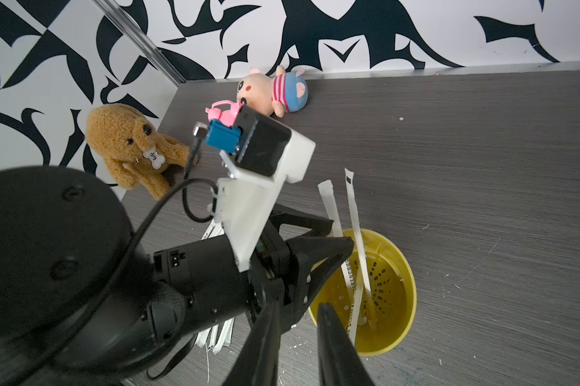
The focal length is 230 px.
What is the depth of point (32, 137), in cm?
52.5
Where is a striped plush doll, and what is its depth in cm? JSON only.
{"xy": [278, 95], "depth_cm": 51.0}
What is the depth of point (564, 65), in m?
0.410
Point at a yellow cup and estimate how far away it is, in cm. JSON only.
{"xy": [390, 272], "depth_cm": 27.2}
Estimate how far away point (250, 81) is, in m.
0.516
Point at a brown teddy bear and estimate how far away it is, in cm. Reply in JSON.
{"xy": [137, 152], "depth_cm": 49.0}
